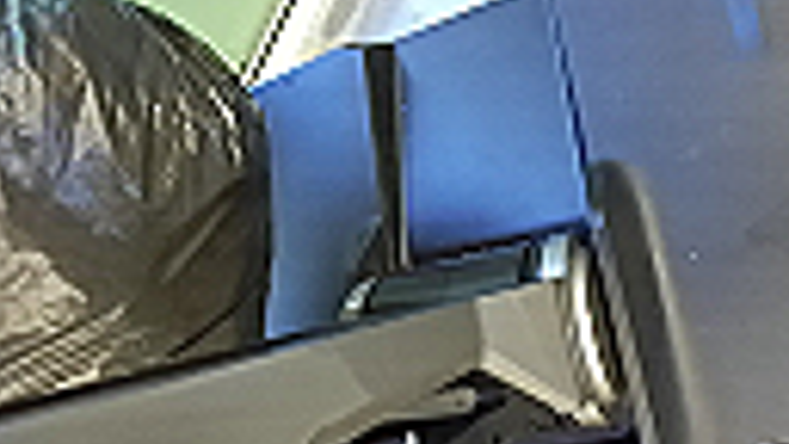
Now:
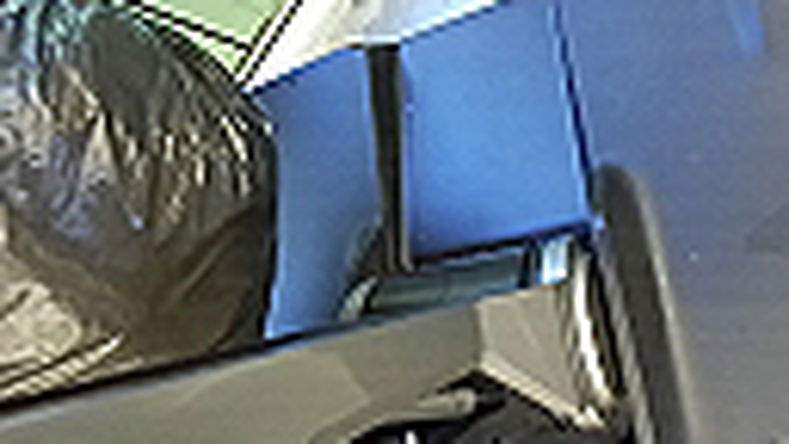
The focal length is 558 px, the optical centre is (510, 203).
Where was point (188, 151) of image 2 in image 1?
[178, 119]
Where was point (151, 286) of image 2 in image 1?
[150, 254]
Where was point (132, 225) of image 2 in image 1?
[128, 193]
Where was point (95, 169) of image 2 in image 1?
[88, 136]
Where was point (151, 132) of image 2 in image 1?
[140, 102]
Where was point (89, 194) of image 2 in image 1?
[83, 162]
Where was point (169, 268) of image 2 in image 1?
[168, 235]
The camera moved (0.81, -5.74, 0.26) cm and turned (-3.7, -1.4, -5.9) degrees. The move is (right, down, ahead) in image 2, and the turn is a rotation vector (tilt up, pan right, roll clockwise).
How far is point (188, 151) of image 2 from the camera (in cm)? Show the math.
Same point in image 1: (178, 119)
Lens distortion: small
Without the rotation = (178, 119) rotated by (3.7, 1.4, 5.9) degrees = (204, 50)
Shift in y = 50 - 151 = -101 px
Pixels from centre = 50 - 203 = -153 px
Depth = (focal length * move down - pixels from centre * move ahead) / shift = (558 * (-5.74) - (-153) * 0.26) / (-101) = (-3202.92 - (-39.78)) / (-101) = -3163.14 / (-101) = 31.3 cm
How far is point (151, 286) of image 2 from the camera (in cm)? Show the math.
Same point in image 1: (150, 254)
Lens distortion: small
Without the rotation = (150, 254) rotated by (3.7, 1.4, 5.9) degrees = (168, 181)
Shift in y = 181 - 286 = -105 px
Pixels from centre = 181 - 203 = -22 px
Depth = (focal length * move down - pixels from centre * move ahead) / shift = (558 * (-5.74) - (-22) * 0.26) / (-105) = (-3202.92 - (-5.72)) / (-105) = -3197.2 / (-105) = 30.4 cm
